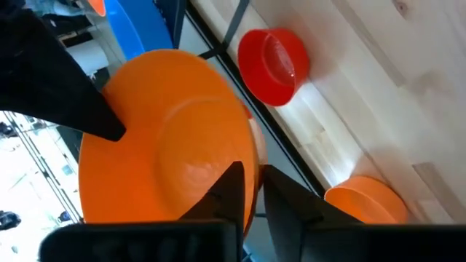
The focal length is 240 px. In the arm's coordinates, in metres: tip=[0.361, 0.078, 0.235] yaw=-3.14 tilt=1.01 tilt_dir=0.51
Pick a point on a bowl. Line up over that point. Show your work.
Bowl: at (167, 138)
Where the gripper would land: (458, 47)
Error right in the image ≈ -0.067 m
Error up in the image ≈ -0.020 m
Image right, in the arm's axes = (cos(yaw), sin(yaw)) = (cos(-3.14), sin(-3.14)) = (-1.000, -0.002)
Image up, in the arm's axes = (-sin(yaw), cos(yaw)) = (0.002, -1.000)
Move = error right * image right + error up * image up = -0.067 * (-1.000, -0.002) + (-0.020) * (0.002, -1.000) = (0.067, 0.020) m
Target = tip + move = (0.361, 0.078) + (0.067, 0.020) = (0.428, 0.098) m
Distance to move = sqrt(0.067^2 + 0.020^2) = 0.070 m
Lined up before moving (within 0.02 m)? 0.070 >= 0.02, so no
